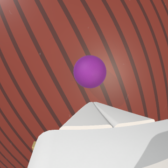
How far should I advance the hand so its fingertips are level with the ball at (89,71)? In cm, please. 1.6 cm
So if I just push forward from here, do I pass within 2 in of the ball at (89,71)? yes
